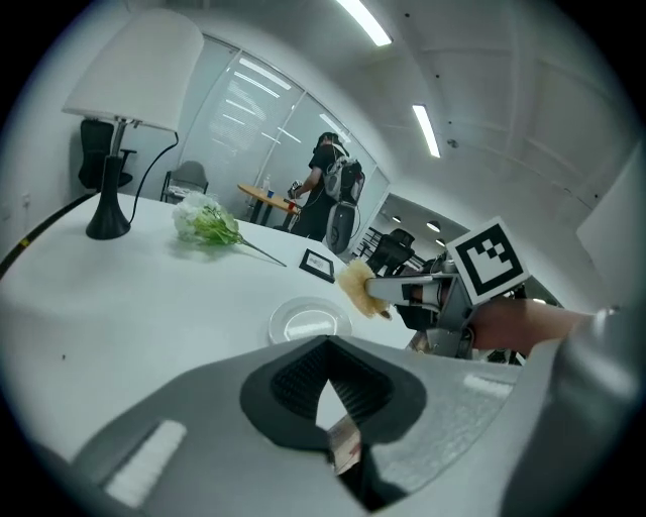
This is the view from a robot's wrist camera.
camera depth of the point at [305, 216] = 1.21 m
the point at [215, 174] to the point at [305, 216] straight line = 1.49 m
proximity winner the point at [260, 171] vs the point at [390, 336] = The point at [390, 336]
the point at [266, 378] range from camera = 0.05 m
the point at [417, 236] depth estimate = 3.89 m
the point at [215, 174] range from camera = 1.55 m
